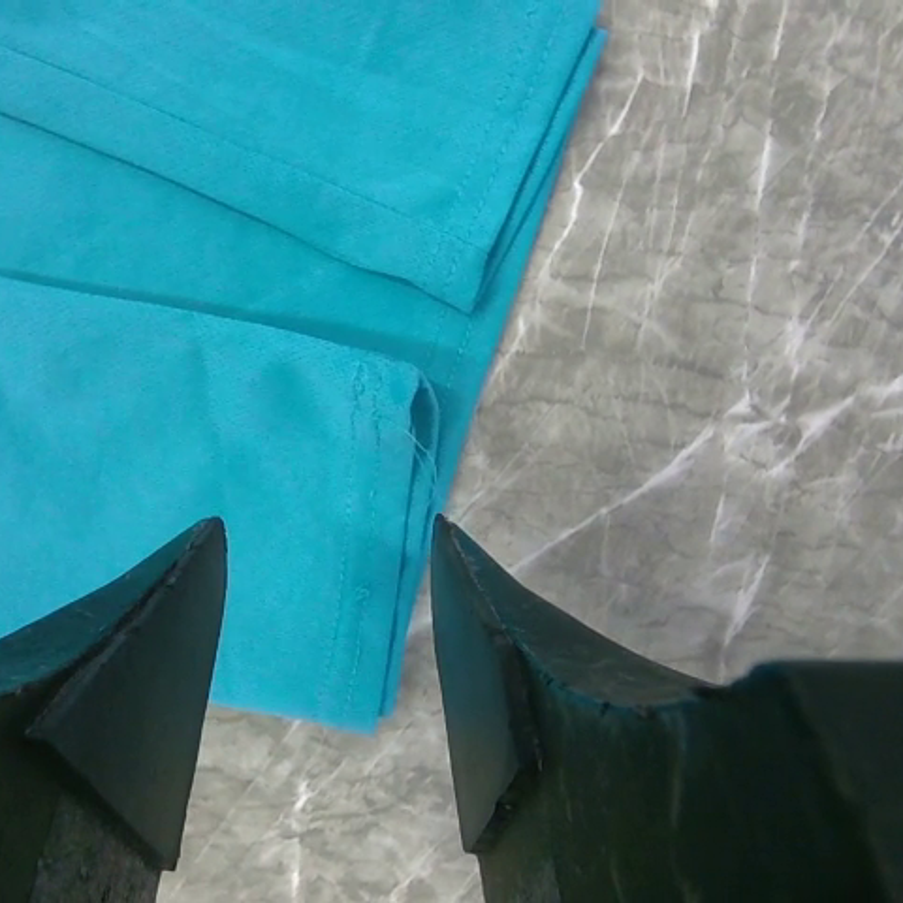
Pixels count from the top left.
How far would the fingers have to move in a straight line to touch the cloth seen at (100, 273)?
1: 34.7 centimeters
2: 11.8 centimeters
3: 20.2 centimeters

2

